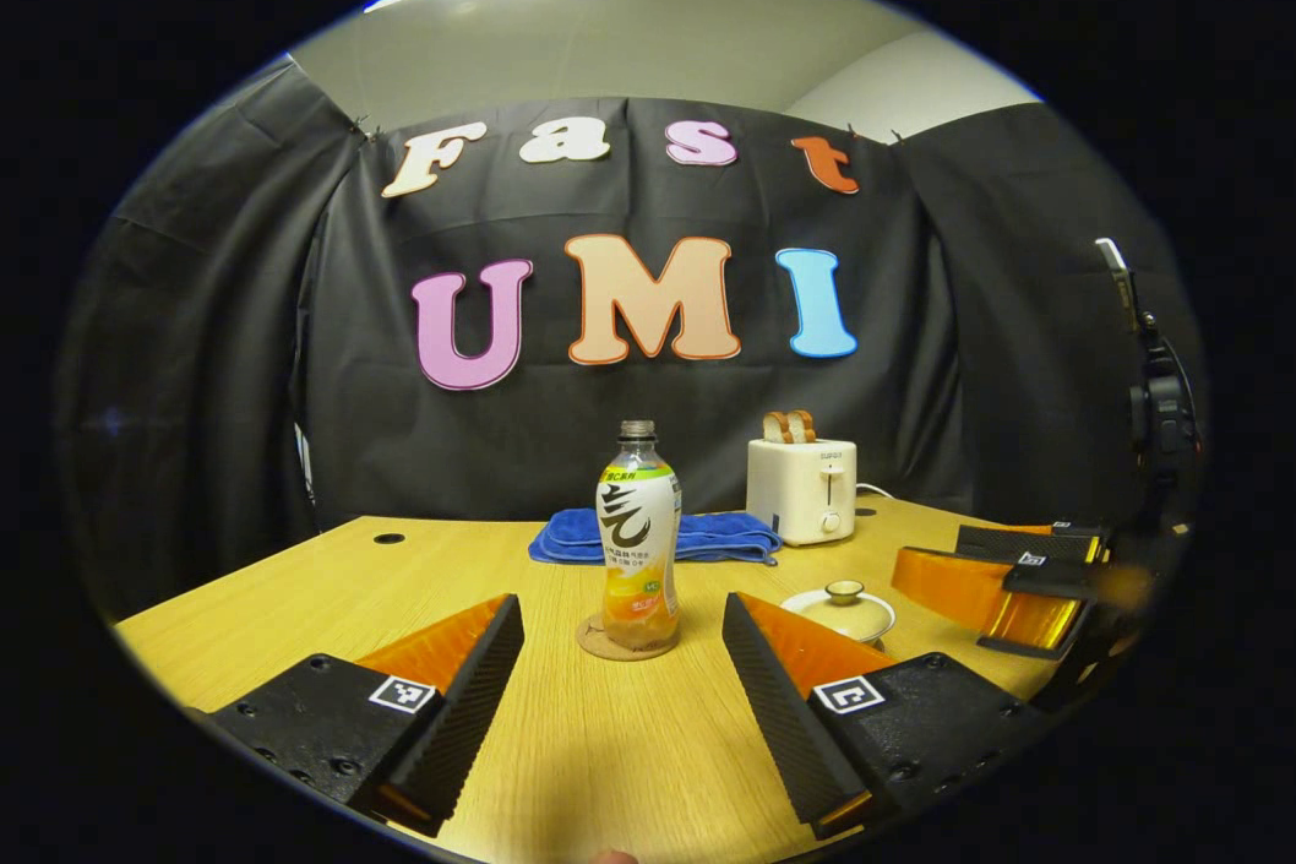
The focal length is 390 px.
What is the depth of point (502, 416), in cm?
75.6
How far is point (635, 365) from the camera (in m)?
0.76
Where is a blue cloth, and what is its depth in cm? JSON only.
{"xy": [728, 534], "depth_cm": 51.0}
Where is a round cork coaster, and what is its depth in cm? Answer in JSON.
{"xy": [592, 635], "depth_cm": 29.6}
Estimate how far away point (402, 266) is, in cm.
77.0
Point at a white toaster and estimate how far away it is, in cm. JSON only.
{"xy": [799, 473], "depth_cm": 49.4}
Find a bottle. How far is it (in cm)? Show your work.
Location: (635, 494)
Edge pixels: (600, 534), (676, 534)
Apparent span = 676 - 600 = 76 px
Actual span ≈ 5.3 cm
Distance from the camera = focal length * actual span / apparent span = 390 * 5.3 / 76 = 27.2 cm
